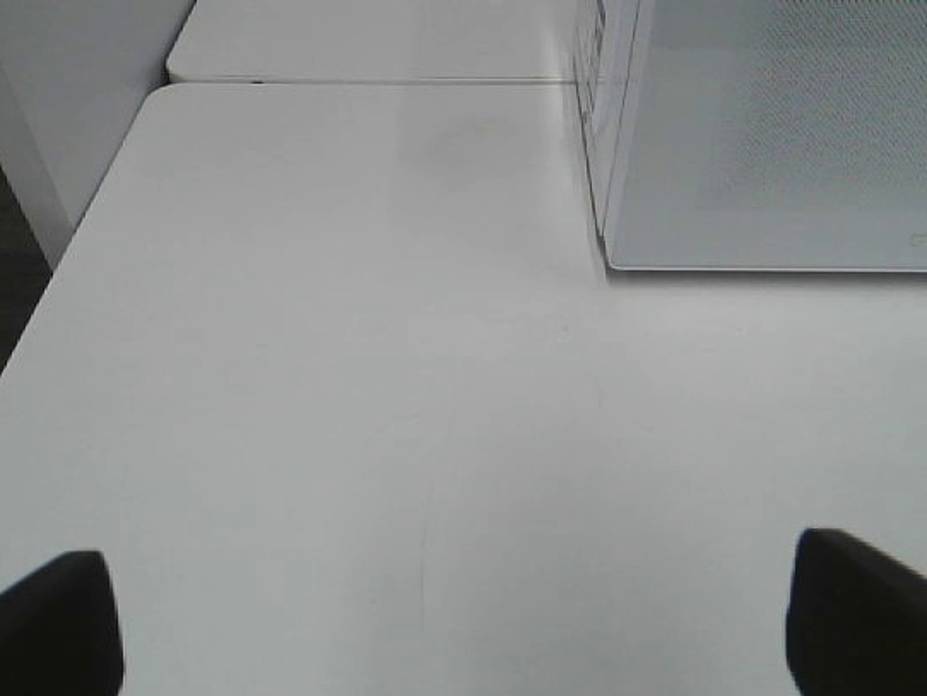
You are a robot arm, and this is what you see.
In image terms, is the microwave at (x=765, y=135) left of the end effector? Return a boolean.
False
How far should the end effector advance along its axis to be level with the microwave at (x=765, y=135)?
366 mm
